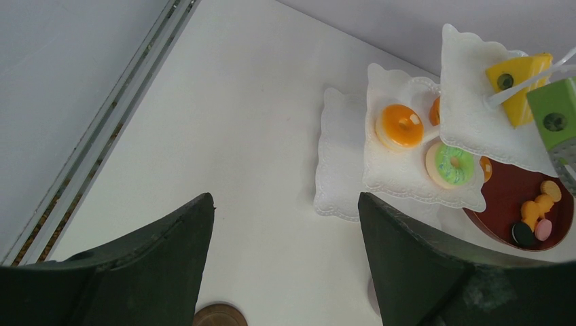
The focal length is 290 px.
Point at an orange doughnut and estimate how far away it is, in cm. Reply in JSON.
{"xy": [399, 123], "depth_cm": 39.5}
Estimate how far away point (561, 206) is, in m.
0.621
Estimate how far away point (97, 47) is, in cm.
44.1
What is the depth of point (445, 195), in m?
0.410
